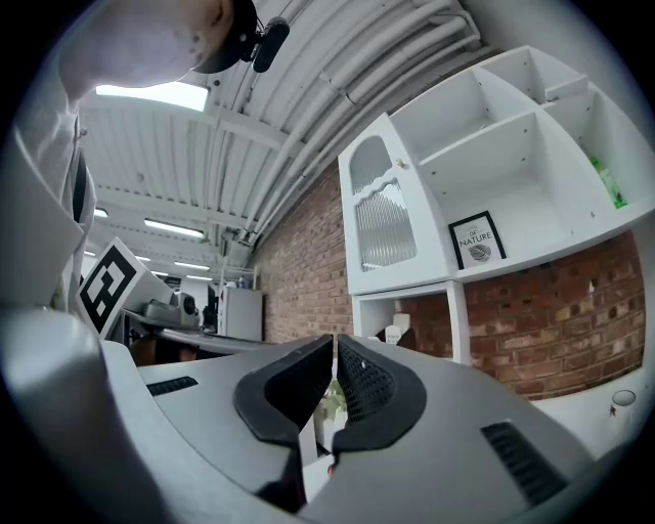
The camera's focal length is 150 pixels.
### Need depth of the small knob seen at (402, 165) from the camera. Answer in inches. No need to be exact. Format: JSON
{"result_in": 15}

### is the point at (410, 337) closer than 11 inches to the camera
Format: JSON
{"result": false}

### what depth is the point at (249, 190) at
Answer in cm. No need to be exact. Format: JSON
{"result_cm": 212}

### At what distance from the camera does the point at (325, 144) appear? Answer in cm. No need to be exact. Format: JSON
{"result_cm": 119}

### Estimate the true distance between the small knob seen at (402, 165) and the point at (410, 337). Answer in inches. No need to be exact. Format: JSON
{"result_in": 20}

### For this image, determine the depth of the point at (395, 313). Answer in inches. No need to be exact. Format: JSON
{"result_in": 23}

